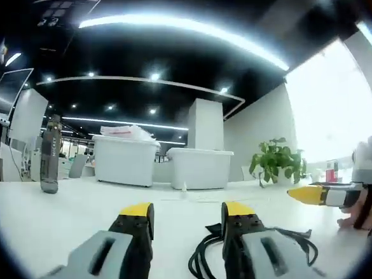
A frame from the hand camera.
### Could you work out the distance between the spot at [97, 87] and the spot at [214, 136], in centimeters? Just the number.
360.7

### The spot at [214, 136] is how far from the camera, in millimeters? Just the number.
3163

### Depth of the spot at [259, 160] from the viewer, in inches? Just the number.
31.6

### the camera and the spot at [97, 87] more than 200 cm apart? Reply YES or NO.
YES.

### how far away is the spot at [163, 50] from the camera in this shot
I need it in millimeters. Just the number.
2136

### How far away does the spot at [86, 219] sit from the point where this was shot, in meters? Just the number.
0.181

